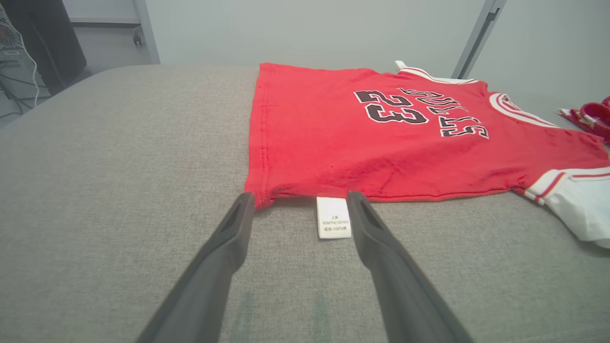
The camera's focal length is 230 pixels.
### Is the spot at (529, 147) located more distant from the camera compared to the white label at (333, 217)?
yes

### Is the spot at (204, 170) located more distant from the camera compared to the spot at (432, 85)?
no

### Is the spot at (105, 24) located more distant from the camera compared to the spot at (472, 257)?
yes

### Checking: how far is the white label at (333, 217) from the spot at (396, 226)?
0.053 m

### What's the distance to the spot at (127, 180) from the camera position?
0.197 m

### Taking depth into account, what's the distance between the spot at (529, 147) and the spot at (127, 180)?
0.429 m

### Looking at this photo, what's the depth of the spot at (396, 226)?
0.190 m

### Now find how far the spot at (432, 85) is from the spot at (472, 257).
0.326 m

